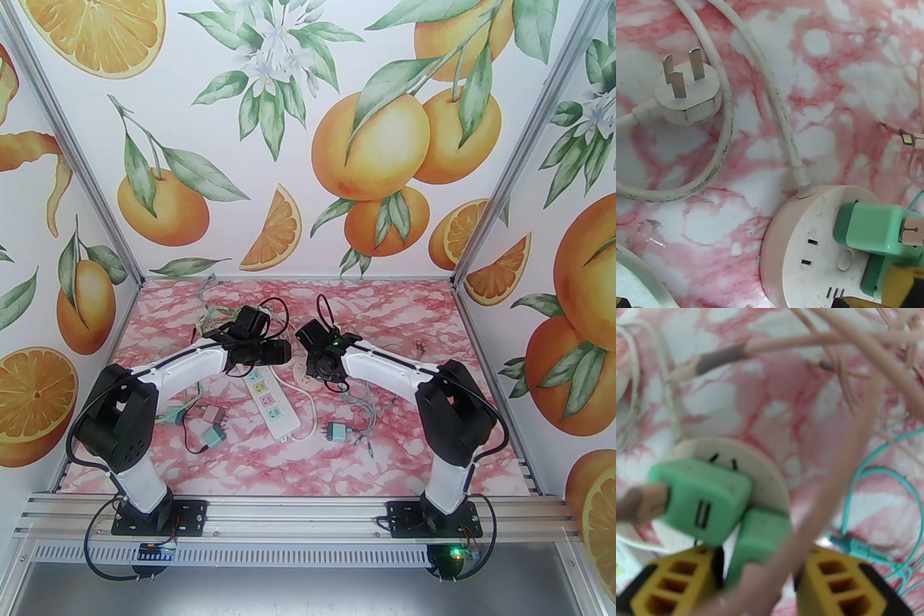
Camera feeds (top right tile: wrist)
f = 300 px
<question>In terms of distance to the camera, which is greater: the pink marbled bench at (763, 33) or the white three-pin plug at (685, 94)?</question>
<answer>The pink marbled bench.</answer>
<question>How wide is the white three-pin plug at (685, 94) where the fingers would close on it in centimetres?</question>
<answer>3.5 cm.</answer>
